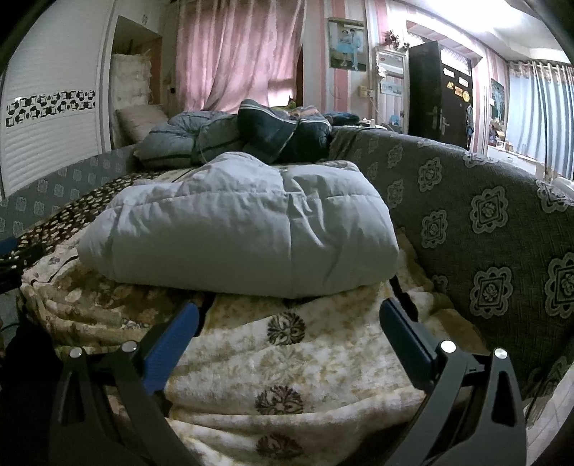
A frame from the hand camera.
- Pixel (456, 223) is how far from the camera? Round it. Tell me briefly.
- Depth: 12 in.
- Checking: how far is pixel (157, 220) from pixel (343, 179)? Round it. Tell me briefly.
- Looks like 12 in.
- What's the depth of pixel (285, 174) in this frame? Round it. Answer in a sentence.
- Its depth is about 15 in.
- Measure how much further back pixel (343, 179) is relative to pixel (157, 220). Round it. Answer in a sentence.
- That's about 2 in.
